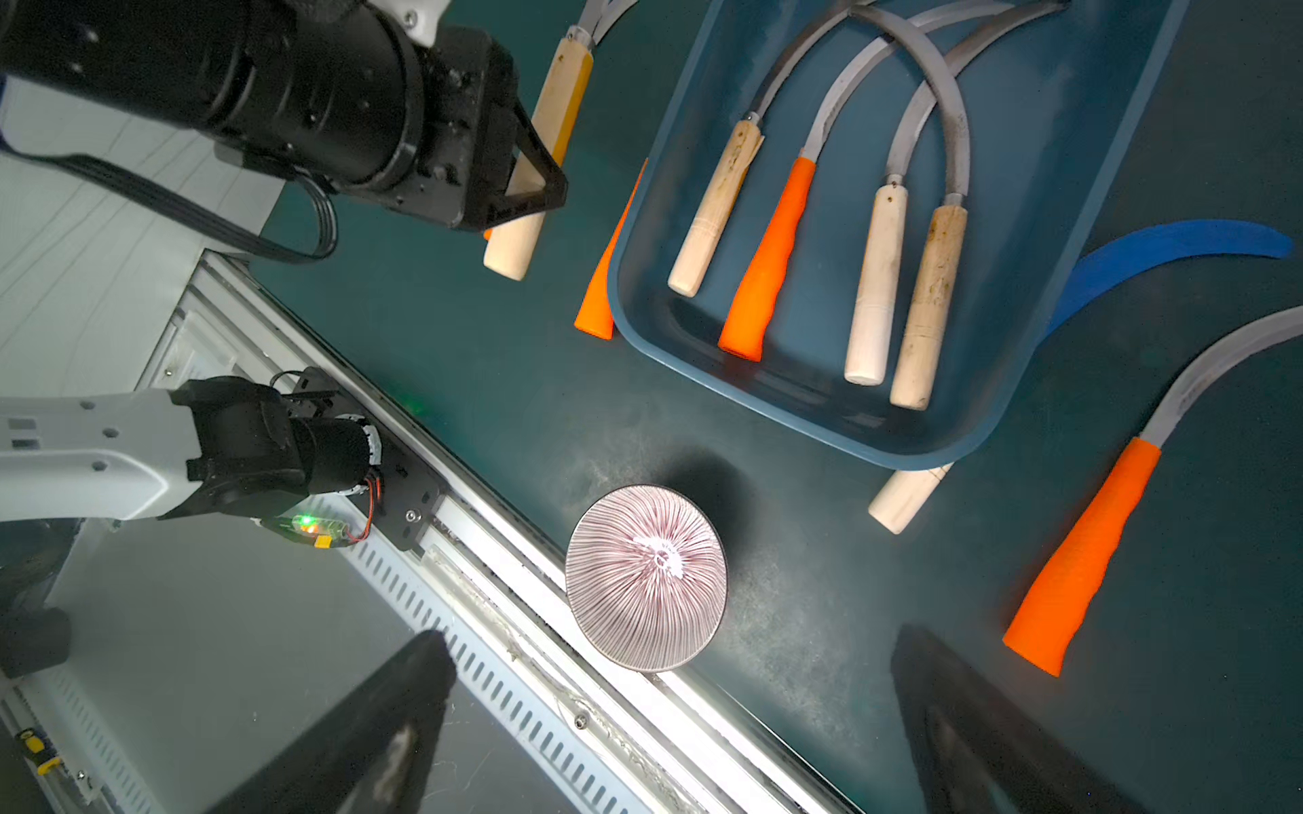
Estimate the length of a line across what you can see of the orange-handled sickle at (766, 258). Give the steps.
Actual span ~ 14.6 cm
Endpoints: (738, 355), (797, 158)
Span in pixels = sqrt((797 - 738)**2 + (355 - 158)**2) = 206 px
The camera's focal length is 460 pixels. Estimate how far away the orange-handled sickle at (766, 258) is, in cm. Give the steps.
Distance from the camera = focal length * actual span / span in pixels = 460 * 14.6 / 206 = 32.6 cm
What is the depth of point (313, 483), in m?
0.36
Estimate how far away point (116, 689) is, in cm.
50.3
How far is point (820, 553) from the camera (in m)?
0.33
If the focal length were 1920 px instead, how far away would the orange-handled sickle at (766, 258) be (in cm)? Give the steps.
Distance from the camera = focal length * actual span / span in pixels = 1920 * 14.6 / 206 = 136.1 cm
